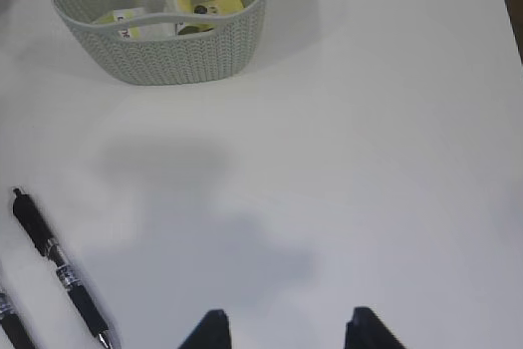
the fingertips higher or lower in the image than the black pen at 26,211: lower
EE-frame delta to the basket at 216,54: 4.7 cm to the left, 3.4 cm up and 28.9 cm forward
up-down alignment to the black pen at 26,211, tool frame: 7.3 cm down
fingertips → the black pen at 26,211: 31.6 cm
